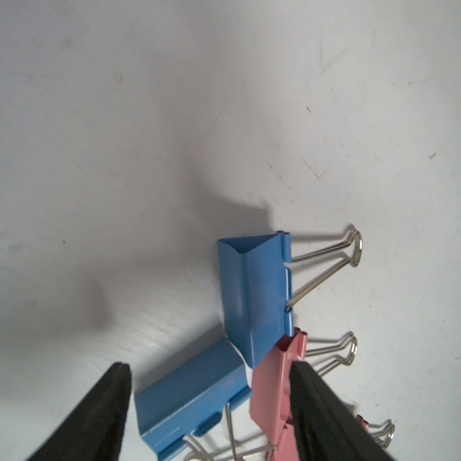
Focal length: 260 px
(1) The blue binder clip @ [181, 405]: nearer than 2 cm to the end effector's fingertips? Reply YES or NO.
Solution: NO
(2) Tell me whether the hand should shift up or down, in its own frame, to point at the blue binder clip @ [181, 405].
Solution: down
